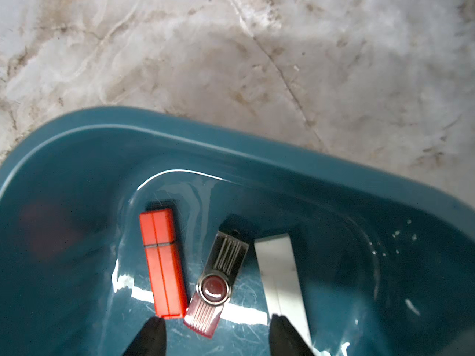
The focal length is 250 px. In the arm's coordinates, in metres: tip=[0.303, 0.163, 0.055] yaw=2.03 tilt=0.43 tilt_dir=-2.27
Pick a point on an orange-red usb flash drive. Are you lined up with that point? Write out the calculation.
Orange-red usb flash drive: pixel (156, 221)
Spot straight below the gripper: (230, 294)
Offset right in the image ≈ -0.039 m
Offset up in the image ≈ 0.032 m
Image right, in the arm's axes = (cos(yaw), sin(yaw)) = (cos(2.03), sin(2.03)) = (-0.443, 0.896)
Image up, in the arm's axes = (-sin(yaw), cos(yaw)) = (-0.896, -0.443)
Move = offset right × image right + offset up × image up = -0.039 × (-0.443, 0.896) + 0.032 × (-0.896, -0.443) = (-0.011, -0.049) m
Goal = tip + move = (0.303, 0.163) + (-0.011, -0.049) = (0.292, 0.114) m
Distance to move = √((-0.011)² + (-0.049)²) = 0.050 m
Lined up (within 0.02 m)? 0.050 ≥ 0.02, so no
